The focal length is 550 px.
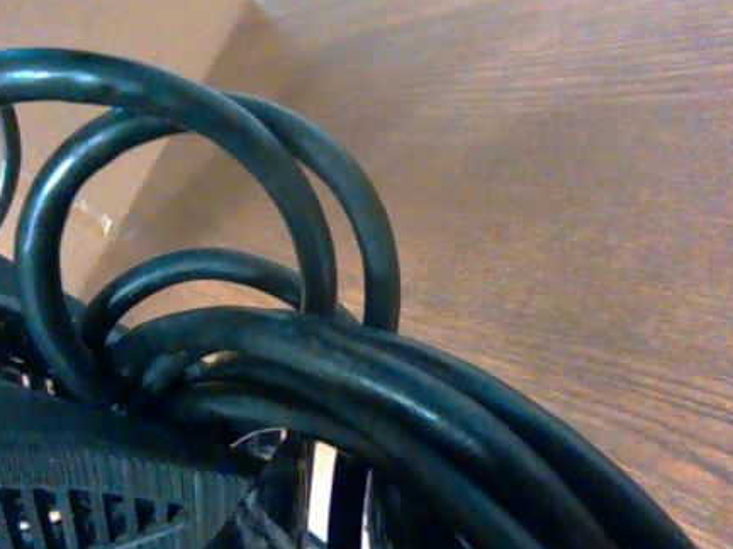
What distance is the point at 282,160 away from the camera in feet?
0.244

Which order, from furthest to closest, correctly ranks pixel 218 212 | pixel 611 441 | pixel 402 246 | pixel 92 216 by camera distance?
pixel 92 216 > pixel 218 212 > pixel 402 246 > pixel 611 441

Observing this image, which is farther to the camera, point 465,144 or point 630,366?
point 465,144

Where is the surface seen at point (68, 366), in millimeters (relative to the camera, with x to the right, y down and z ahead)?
(-46, 14, 83)

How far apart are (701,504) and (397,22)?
1.444 ft

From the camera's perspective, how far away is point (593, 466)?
7.0 centimetres

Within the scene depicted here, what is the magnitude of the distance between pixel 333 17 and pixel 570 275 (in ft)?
1.489

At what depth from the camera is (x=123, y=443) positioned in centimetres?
8.2

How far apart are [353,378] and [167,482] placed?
3.8 cm

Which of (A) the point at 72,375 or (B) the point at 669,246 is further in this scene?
(B) the point at 669,246

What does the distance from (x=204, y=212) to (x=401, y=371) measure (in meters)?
0.565

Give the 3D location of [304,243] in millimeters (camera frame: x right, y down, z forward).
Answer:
(-9, -5, 80)

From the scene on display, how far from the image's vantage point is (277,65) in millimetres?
646

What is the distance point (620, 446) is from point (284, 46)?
590 mm

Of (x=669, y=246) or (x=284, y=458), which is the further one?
(x=669, y=246)

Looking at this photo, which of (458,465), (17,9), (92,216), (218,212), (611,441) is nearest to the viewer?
(458,465)

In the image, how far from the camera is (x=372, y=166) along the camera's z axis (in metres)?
0.424

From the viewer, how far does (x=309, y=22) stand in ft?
2.102

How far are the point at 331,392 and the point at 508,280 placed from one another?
0.770 ft

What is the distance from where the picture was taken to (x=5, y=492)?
0.267 ft

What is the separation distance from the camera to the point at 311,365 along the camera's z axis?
7.4cm

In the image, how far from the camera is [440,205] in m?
0.353

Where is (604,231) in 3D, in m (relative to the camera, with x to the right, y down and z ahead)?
(0.114, -0.021, 0.269)
